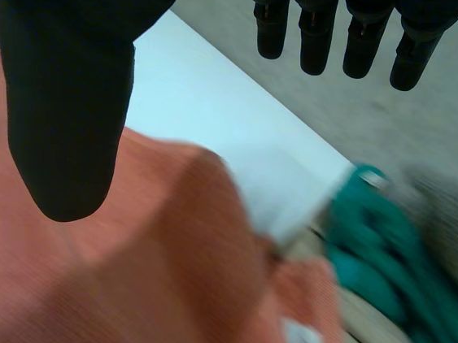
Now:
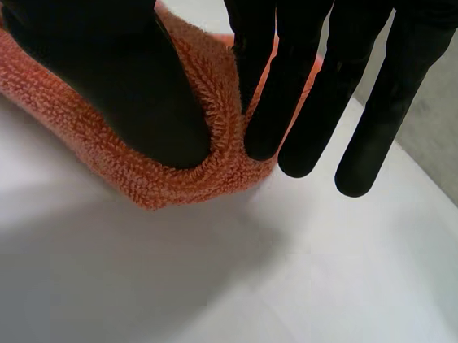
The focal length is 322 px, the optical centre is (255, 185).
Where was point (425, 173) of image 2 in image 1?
[293, 113]
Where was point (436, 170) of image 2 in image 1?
[303, 109]
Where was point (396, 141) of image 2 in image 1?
[260, 86]
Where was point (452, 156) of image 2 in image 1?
[314, 93]
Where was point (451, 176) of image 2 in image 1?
[317, 113]
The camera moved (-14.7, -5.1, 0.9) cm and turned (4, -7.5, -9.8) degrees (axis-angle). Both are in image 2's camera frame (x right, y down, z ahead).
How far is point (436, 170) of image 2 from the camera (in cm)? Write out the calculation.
Match in image 1: (303, 109)
Lens distortion: small
Without the rotation = (303, 109) rotated by (-4, 7.5, 9.8) degrees = (357, 143)
Parallax in x = 357 - 436 = -79 px
Pixels from centre = 357 - 255 = 102 px
Depth = (focal length × move right - pixels from centre × move ahead) / parallax = (322 × (-14.7) - 102 × 0.9) / (-79) = (-4733.4 - 91.8) / (-79) = -4825.2 / (-79) = 61.1 cm
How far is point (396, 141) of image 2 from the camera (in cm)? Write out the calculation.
Match in image 1: (260, 86)
Lens distortion: small
Without the rotation = (260, 86) rotated by (-4, 7.5, 9.8) degrees = (317, 115)
Parallax in x = 317 - 396 = -79 px
Pixels from centre = 317 - 255 = 62 px
Depth = (focal length × move right - pixels from centre × move ahead) / parallax = (322 × (-14.7) - 62 × 0.9) / (-79) = (-4733.4 - 55.8) / (-79) = -4789.2 / (-79) = 60.6 cm
